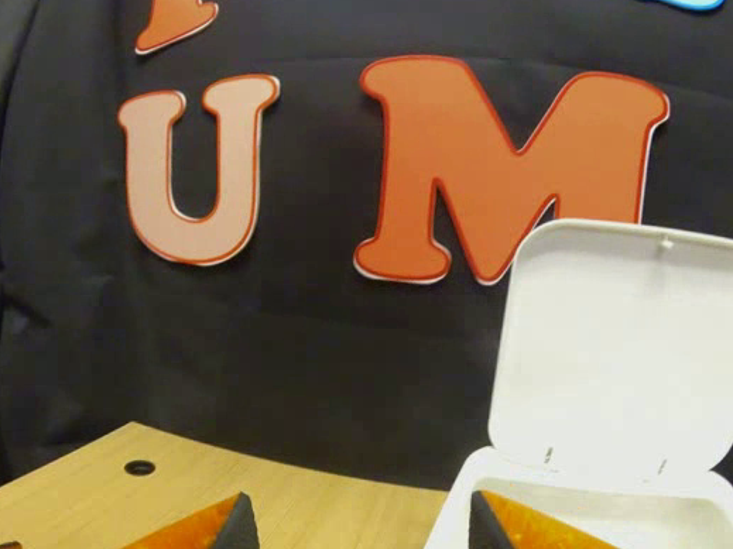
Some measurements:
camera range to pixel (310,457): 66.5 cm
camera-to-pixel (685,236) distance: 21.8 cm
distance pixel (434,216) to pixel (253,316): 29.9 cm
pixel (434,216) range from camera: 50.7 cm
